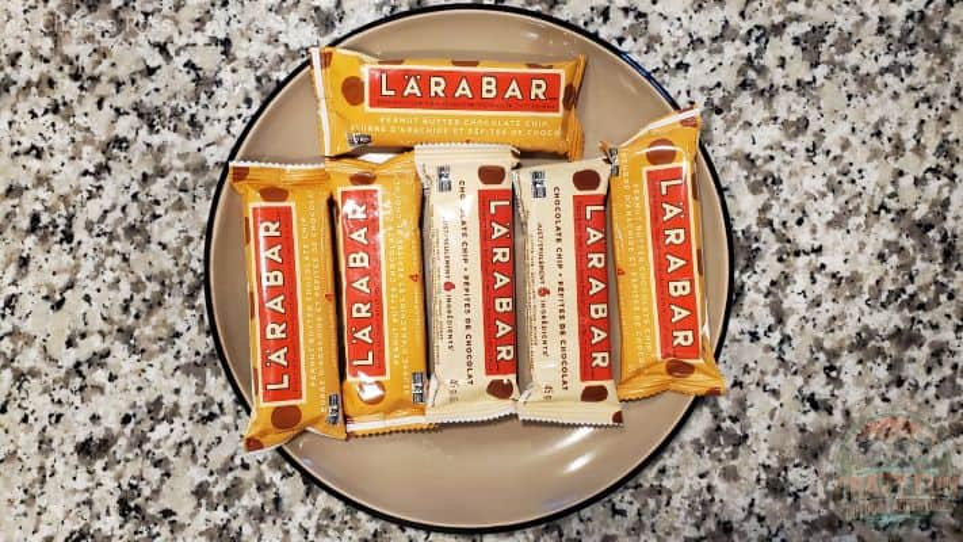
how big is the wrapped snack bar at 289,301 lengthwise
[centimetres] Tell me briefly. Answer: around 13.2 cm
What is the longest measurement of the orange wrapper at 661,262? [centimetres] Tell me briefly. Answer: My estimate is 13.5 cm.
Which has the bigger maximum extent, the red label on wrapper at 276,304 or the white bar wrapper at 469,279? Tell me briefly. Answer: Larger one: the white bar wrapper.
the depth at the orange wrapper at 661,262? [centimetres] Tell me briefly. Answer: Roughly 46.9 cm.
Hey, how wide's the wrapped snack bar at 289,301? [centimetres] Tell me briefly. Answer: 4.0 cm, roughly.
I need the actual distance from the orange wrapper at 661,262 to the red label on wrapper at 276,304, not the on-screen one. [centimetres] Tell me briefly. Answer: About 19.2 cm, straight-line.
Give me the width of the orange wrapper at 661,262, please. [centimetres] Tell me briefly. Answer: Looks like 4.2 cm.
